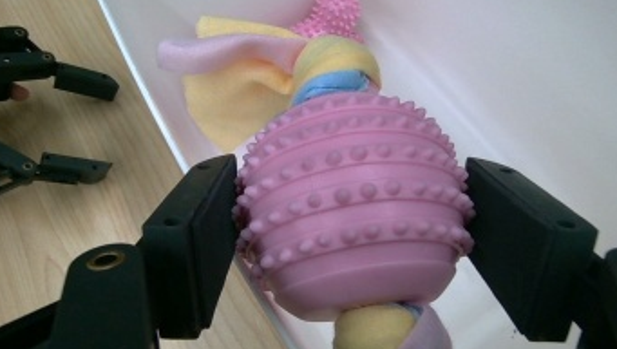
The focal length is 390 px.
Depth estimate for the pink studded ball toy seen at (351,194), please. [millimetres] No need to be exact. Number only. 69
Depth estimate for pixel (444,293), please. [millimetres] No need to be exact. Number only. 233
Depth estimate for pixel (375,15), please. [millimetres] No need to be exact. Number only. 291
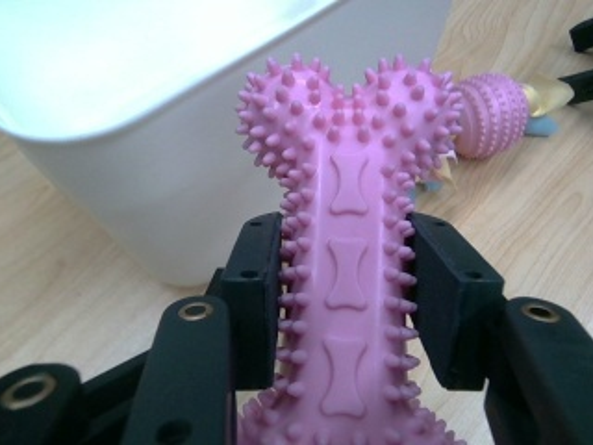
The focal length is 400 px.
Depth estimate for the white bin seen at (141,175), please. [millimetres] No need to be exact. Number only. 139
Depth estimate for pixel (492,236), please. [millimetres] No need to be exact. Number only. 265
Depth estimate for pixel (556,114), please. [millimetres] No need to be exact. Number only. 316
